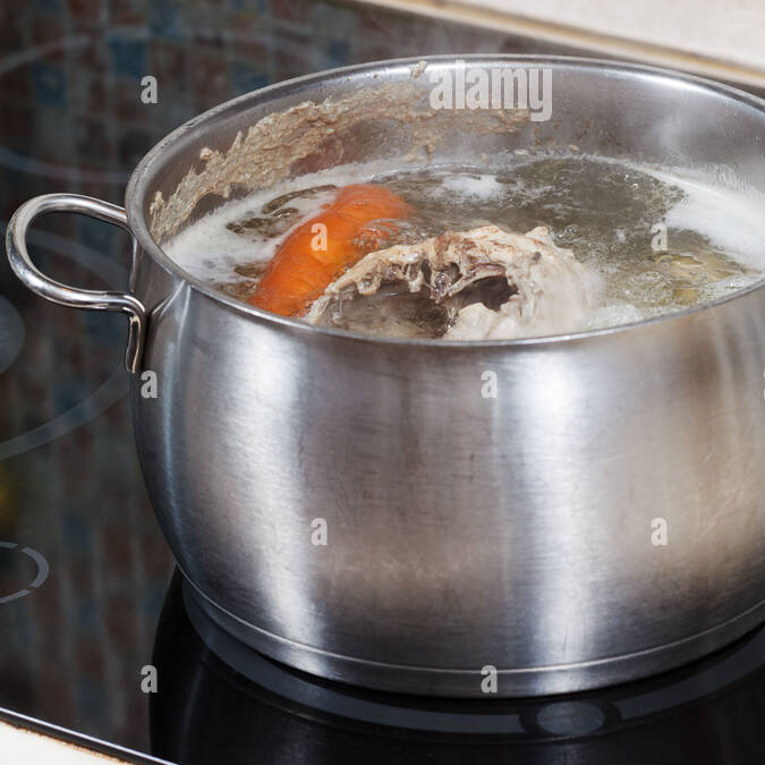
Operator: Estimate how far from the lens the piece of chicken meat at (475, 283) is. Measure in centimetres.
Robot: approx. 115.4 centimetres
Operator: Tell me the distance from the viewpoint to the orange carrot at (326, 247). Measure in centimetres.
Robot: approx. 119.9 centimetres
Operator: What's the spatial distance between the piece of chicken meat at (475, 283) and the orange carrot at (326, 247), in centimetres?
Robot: approx. 6.9 centimetres
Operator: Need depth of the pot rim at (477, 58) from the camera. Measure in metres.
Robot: approx. 1.248 metres
